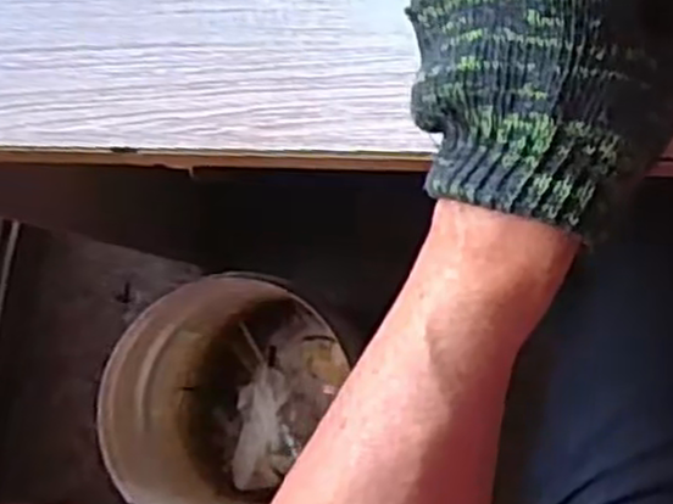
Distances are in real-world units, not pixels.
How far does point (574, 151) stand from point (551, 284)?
4.8cm

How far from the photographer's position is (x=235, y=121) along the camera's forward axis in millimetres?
382

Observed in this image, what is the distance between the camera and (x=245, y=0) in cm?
38.7

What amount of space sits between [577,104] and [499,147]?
0.031m

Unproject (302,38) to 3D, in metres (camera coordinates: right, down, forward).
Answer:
(-0.011, -0.088, 0.378)

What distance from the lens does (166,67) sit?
1.298 ft

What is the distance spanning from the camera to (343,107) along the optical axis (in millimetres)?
370

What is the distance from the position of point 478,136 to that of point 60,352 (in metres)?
0.968

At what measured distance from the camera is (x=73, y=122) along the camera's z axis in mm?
404

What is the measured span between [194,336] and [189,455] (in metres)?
0.140

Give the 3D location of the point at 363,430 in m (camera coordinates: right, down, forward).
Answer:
(0.012, 0.065, 0.332)

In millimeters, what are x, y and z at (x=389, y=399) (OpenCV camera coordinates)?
(21, 53, 324)

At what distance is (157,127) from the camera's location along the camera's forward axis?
15.36 inches

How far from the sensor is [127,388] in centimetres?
96.8

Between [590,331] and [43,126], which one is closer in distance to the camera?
[43,126]

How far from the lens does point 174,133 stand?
388 mm

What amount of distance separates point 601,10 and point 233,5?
0.173 meters

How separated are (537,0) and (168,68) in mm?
177

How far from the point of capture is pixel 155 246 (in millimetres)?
1303
